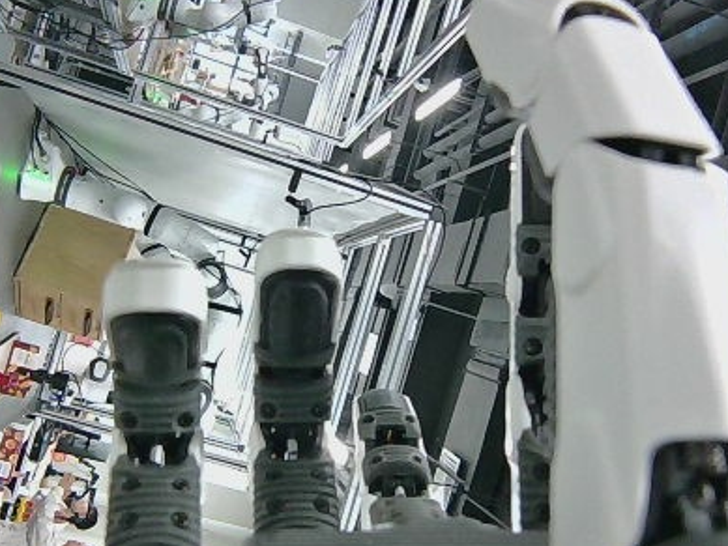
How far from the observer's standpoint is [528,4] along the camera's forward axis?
157 mm

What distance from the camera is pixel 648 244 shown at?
117mm

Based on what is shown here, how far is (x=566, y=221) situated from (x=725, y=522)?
64 mm

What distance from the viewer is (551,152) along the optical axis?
138 millimetres

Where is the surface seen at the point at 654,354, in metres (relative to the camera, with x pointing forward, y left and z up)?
(0.111, -0.037, -0.010)

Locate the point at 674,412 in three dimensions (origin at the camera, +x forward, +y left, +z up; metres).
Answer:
(0.125, -0.044, -0.020)

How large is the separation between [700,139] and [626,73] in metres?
0.02

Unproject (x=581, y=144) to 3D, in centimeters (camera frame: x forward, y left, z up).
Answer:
(13.0, -3.2, 1.9)

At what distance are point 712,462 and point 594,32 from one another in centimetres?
7.5

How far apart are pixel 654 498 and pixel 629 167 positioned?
59 mm

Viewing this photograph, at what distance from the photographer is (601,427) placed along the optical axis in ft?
0.38

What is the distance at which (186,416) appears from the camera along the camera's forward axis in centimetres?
20.2

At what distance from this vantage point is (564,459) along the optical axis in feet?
0.40

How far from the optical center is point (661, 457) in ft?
0.45

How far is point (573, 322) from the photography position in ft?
0.40

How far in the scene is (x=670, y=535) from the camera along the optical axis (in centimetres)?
15.2

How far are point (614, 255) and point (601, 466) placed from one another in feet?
0.10
